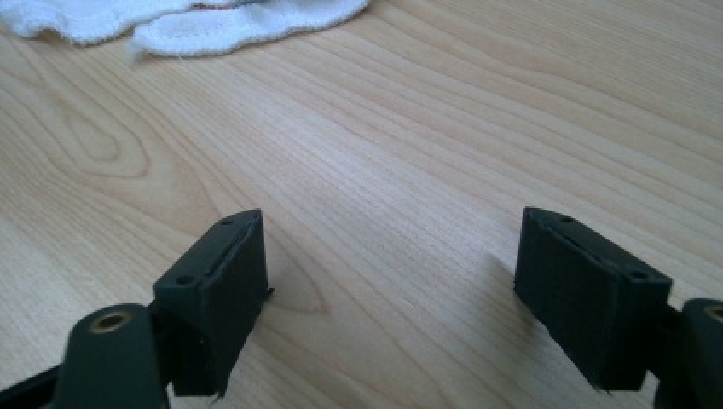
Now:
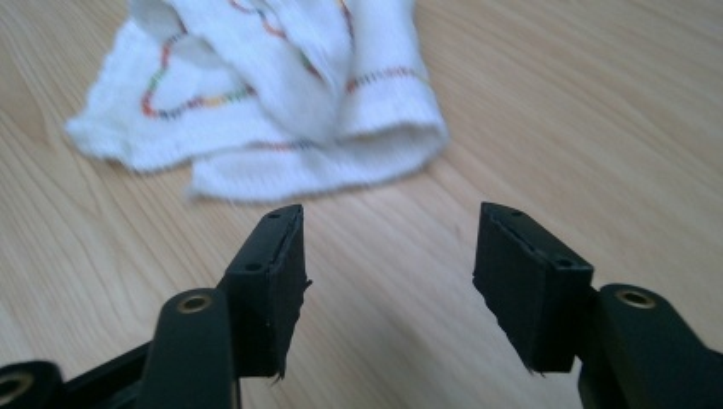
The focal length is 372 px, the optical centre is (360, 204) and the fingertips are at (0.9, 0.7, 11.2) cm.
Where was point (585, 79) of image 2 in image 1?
out of view
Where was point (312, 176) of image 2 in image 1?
[258, 26]
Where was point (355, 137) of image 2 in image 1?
out of view
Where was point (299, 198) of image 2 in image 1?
[246, 46]
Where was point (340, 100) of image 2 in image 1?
out of view
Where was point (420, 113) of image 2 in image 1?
out of view
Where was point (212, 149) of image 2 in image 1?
[152, 13]
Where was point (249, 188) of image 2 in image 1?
[195, 42]
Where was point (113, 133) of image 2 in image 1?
[45, 5]
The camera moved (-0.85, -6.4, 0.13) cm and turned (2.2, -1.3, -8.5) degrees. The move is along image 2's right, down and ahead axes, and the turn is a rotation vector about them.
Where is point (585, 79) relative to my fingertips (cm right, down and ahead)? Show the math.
Match in image 1: out of view, so can't triangulate
Estimated depth ~ 21.0 cm
Right of the camera = (x - centre x) * depth / focal length = (585 - 360) * 21.0 / 372 = 12.7 cm
Down from the camera = (y - centre y) * depth / focal length = (79 - 204) * 21.0 / 372 = -7.1 cm
Offset = (right, down, depth) - fingertips = (12.7, -7.1, 21.0) - (0.9, 0.7, 11.2) = (11.8, -7.8, 9.8) cm
Between the fingers? no
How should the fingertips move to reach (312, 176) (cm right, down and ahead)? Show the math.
Match in image 1: (258, 26)
Lens distortion: small
With the camera's turn undone = (258, 26) rotated by (-2.2, 1.3, 8.5) degrees = (294, 32)
Disparity in y = 32 - 176 = -144 px
Pixels from centre = 32 - 204 = -172 px
Depth = (focal length * move down - pixels from centre * move ahead) / disparity = (372 * (-6.4) - (-172) * 0.13) / (-144) = (-2380.8 - (-22.36)) / (-144) = -2358.44 / (-144) = 16.4 cm
Right of the camera = (x - centre x) * depth / focal length = (312 - 360) * 16.4 / 372 = -2.1 cm
Down from the camera = (y - centre y) * depth / focal length = (176 - 204) * 16.4 / 372 = -1.2 cm
Offset = (right, down, depth) - fingertips = (-2.1, -1.2, 16.4) - (0.9, 0.7, 11.2) = (-3.0, -1.9, 5.2) cm
Between the fingers? no
